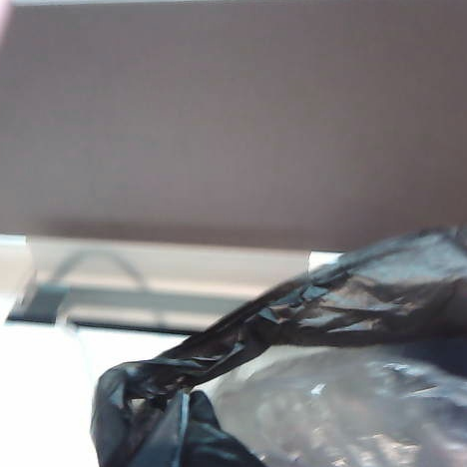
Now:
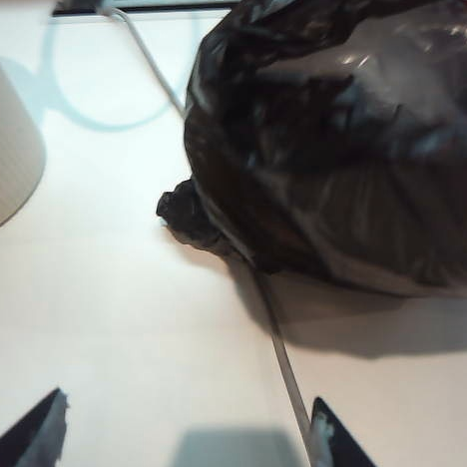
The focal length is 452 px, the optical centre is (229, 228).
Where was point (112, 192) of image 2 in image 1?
out of view
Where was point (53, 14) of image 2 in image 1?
[8, 319]
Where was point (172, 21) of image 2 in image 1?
[140, 349]
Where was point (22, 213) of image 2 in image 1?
out of view
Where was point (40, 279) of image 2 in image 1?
out of view
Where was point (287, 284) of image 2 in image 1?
out of view
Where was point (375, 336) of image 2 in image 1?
out of view
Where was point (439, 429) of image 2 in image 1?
out of view
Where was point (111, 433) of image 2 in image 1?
out of view
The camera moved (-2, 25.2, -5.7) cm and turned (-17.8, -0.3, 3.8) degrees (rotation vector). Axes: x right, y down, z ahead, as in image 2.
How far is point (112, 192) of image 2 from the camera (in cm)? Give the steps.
Same point in image 1: out of view, so can't triangulate
Depth ≈ 46.9 cm
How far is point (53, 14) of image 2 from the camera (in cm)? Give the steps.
Same point in image 1: (8, 319)
Lens distortion: small
Corrected for the turn = (8, 319) rotated by (17.8, 0.3, -3.8) degrees = (17, 191)
Parallax in y = 191 − 14 = 177 px
Pixels from centre = 191 − 228 = -37 px
Depth = (focal length × move down − pixels from centre × move ahead) ÷ parallax = (452 × 25.2 − (-37) × (-5.7)) ÷ 177 = (11390.4 − 210.9) ÷ 177 = 11179.5 ÷ 177 = 63.2 cm
